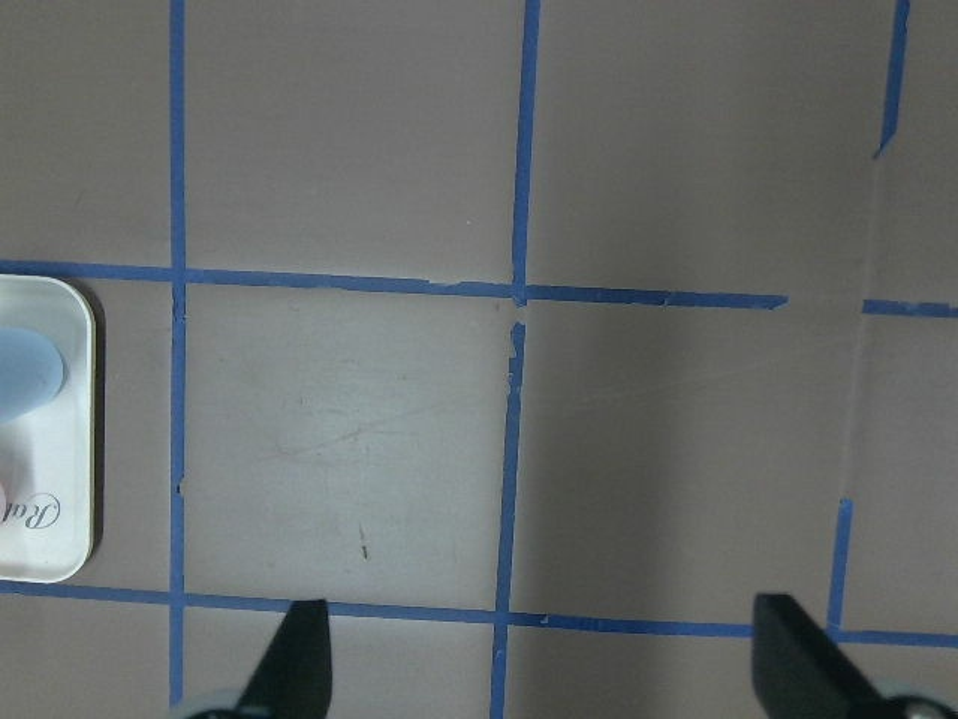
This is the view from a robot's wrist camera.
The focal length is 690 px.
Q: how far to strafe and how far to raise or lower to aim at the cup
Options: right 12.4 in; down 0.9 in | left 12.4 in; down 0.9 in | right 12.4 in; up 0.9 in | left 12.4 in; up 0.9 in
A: left 12.4 in; up 0.9 in
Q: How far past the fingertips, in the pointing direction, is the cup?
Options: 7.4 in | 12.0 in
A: 12.0 in
